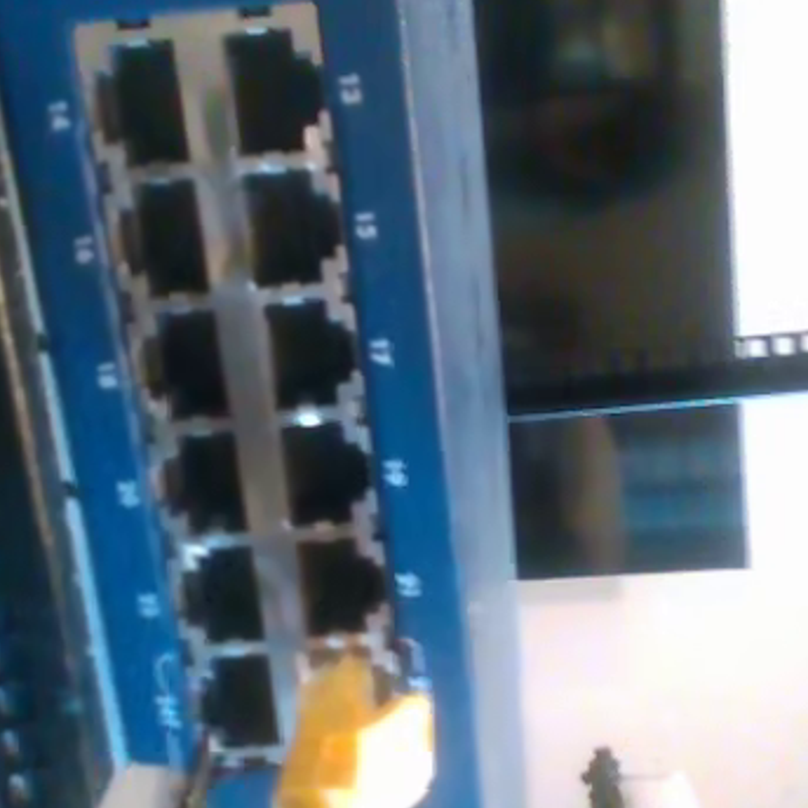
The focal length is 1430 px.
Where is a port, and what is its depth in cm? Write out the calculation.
Location: (278, 83)
Edge pixels: (268, 30), (285, 151)
Span in the image = √((285 - 268)² + (151 - 30)²) = 122 px
Physical span ≈ 1.2 cm
Depth = focal length × physical span / span in the image = 1430 × 1.2 / 122 = 14.1 cm
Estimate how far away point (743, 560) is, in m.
2.981
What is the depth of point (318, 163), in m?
0.156
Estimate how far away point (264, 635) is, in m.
0.174
